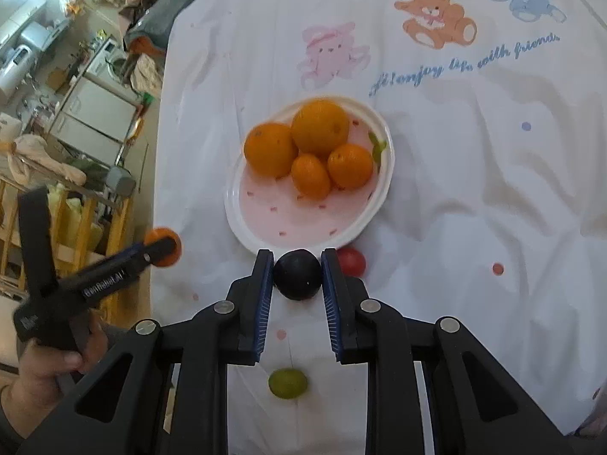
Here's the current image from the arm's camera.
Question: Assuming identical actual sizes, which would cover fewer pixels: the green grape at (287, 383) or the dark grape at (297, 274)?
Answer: the green grape

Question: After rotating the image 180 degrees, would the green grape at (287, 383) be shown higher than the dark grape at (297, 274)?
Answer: yes

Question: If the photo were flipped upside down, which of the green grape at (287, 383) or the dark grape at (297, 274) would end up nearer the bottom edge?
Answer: the dark grape

